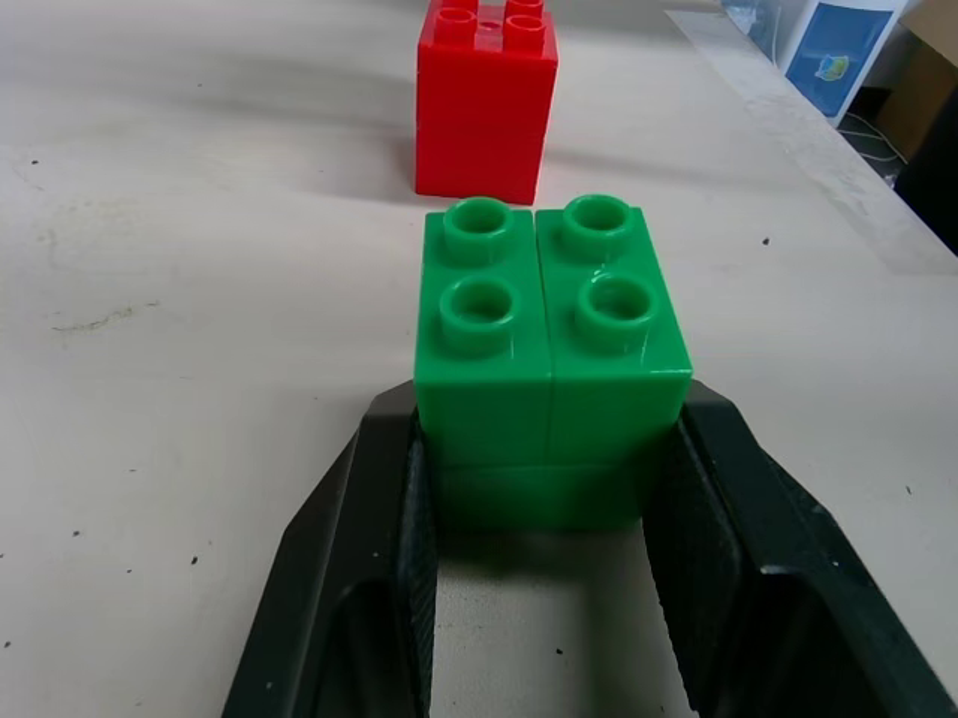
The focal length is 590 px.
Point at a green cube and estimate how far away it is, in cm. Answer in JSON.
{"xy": [484, 365], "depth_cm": 7.1}
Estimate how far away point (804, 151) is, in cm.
19.0
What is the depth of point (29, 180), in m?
0.138
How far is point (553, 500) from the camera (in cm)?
8.7
